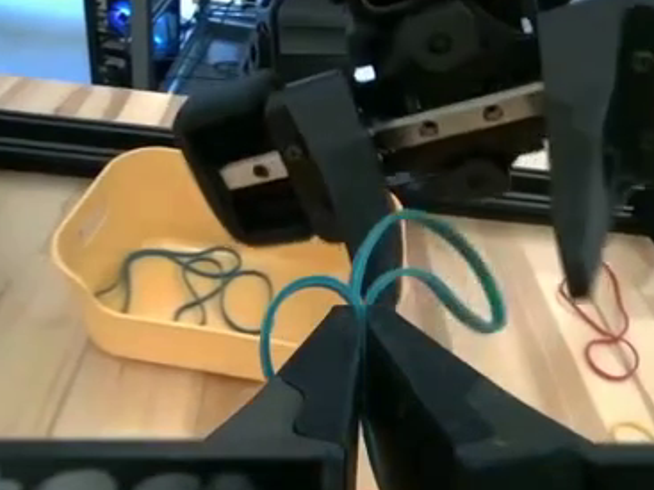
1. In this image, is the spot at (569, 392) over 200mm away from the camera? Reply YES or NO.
YES.
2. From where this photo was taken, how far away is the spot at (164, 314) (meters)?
Estimated at 0.393m.
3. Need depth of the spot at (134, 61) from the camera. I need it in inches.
78.0in.
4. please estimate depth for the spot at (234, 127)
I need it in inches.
About 7.4in.
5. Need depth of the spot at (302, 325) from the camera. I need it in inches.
It's about 16.0in away.
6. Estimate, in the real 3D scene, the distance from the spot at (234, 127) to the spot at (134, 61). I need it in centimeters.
Around 199.7cm.
